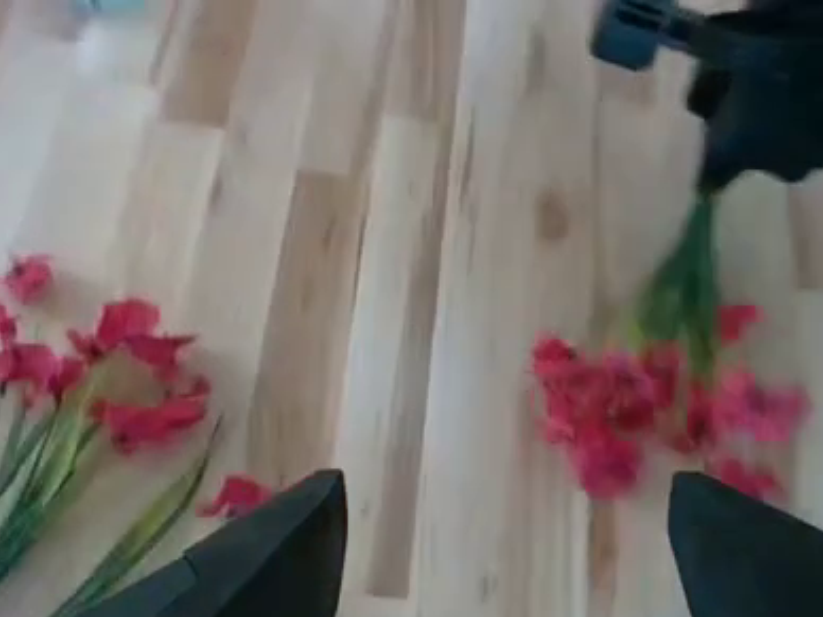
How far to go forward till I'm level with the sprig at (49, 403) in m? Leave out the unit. 0.184
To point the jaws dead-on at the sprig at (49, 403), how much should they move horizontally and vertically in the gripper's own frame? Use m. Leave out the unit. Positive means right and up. [-0.189, -0.054]
